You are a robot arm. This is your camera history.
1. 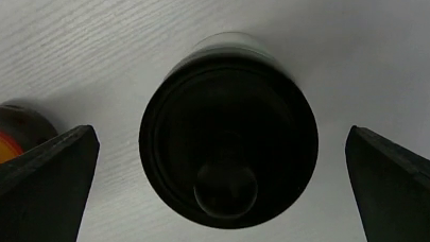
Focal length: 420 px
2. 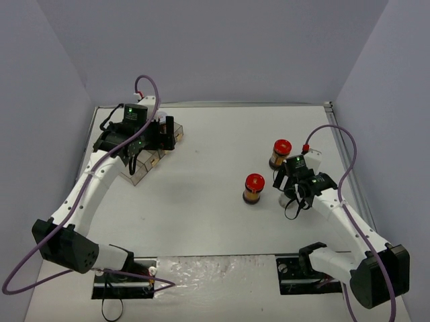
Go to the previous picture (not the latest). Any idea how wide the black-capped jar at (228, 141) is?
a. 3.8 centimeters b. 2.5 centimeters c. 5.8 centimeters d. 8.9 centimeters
c
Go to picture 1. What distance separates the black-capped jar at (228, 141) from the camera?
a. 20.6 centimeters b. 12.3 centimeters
b
